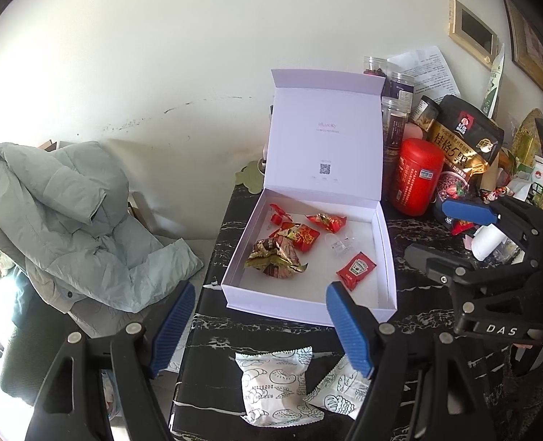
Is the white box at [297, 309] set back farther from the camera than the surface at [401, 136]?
no
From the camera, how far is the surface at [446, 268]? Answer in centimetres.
10.6 centimetres
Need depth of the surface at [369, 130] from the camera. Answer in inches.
15.0 inches
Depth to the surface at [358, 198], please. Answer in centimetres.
39.0 centimetres
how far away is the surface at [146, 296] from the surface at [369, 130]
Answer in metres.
0.707 metres
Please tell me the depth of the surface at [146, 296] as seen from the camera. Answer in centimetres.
55.0 centimetres
